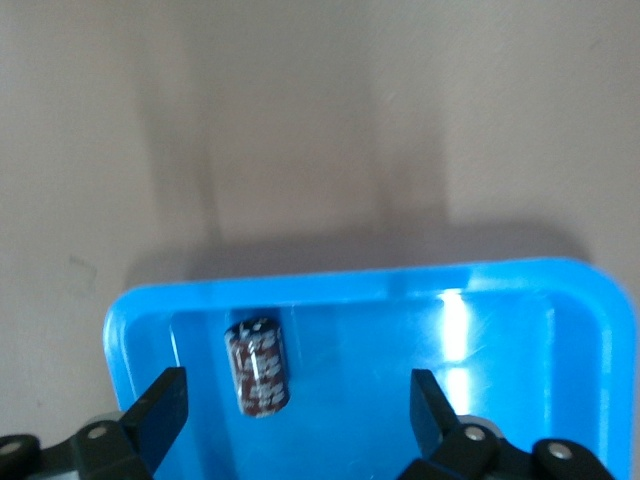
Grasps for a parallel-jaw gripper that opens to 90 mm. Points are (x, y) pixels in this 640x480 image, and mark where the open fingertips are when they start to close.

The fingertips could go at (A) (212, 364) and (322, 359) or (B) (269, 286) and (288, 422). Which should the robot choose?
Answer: A

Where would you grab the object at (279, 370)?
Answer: [[224, 359], [306, 355]]

